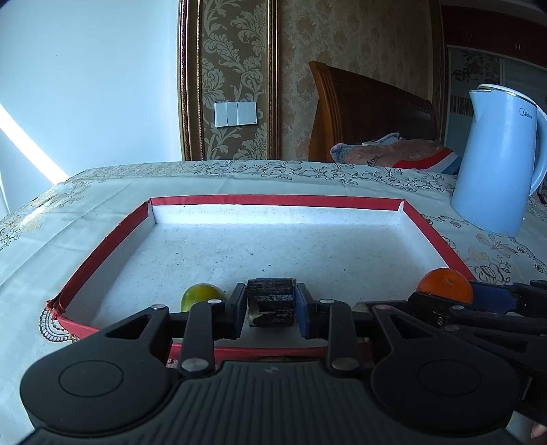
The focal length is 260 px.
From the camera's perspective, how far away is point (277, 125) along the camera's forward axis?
100.5 centimetres

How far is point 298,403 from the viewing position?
0.047 metres

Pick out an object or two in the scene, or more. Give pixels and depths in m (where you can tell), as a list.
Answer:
- wooden headboard (369, 113): 1.264 m
- red-rimmed tray (103, 246): 0.205 m
- wall switch plate (232, 114): 0.864 m
- green-yellow citrus (202, 296)

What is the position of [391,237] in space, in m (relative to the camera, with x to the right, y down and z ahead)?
(0.141, 0.010, 0.275)

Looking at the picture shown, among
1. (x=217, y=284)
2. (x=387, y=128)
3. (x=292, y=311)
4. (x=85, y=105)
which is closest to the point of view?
(x=292, y=311)

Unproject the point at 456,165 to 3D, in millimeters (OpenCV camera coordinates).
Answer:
(1268, -429, 1372)

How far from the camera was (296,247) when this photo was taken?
10.21 inches

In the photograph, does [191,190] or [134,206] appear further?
[191,190]

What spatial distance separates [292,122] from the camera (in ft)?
3.643

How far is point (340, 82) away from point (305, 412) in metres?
1.346

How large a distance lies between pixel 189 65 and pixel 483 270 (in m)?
0.906

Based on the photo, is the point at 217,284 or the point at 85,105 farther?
the point at 85,105

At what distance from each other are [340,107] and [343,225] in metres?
1.013

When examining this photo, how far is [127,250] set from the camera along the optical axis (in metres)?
0.237

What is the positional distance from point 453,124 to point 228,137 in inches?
126.60

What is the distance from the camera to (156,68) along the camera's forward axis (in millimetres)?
669

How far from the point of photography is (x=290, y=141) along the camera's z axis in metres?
1.140

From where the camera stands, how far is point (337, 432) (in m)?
0.038
